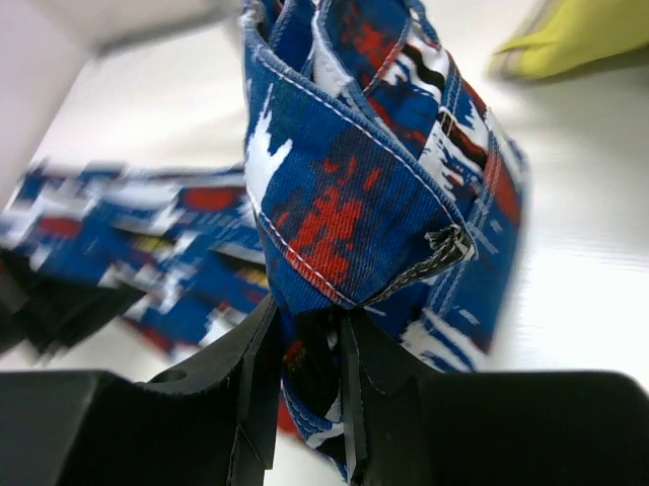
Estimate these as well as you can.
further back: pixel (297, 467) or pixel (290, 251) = Pixel (297, 467)
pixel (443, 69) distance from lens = 6.9 inches
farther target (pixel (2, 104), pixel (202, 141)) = Pixel (2, 104)
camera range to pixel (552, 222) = 11.9 inches
